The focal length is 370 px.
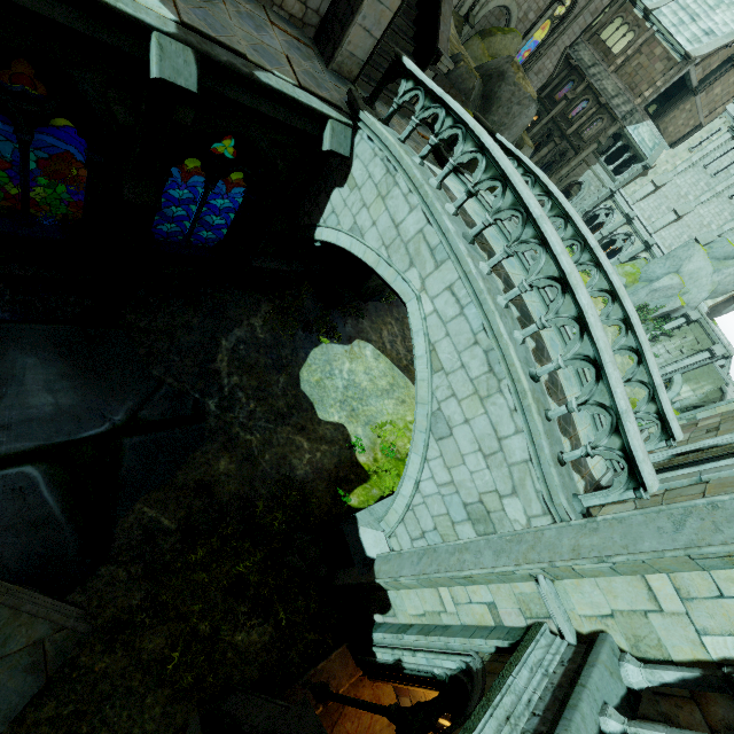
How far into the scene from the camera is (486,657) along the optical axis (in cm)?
583

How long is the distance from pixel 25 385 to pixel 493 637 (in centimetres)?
1022

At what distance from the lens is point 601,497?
17.8ft

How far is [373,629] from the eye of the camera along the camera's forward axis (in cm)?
827

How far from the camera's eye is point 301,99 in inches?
271

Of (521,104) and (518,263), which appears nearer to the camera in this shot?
(518,263)

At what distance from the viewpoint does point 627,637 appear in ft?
16.2

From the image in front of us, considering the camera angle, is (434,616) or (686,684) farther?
(434,616)

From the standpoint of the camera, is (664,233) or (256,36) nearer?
(256,36)

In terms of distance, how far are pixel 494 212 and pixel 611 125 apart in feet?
125

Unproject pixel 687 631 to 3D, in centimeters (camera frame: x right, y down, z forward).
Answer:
(391, 322, 447)

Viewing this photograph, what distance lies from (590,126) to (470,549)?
1665 inches

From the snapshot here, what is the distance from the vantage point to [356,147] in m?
8.10

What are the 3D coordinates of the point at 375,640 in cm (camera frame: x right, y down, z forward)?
(19, 592, 795)

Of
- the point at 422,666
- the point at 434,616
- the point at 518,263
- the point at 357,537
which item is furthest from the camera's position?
the point at 518,263

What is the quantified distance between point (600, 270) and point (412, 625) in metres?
8.46

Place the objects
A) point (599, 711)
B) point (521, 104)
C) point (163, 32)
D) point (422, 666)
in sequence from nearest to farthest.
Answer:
point (599, 711)
point (163, 32)
point (422, 666)
point (521, 104)

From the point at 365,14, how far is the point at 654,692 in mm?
12502

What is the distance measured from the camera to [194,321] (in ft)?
33.7

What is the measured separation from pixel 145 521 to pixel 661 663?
29.8 ft

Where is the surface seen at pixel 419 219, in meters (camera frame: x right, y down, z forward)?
(1.00, -2.84, 7.07)

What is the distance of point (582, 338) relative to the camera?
5.42 metres

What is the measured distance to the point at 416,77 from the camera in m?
7.02
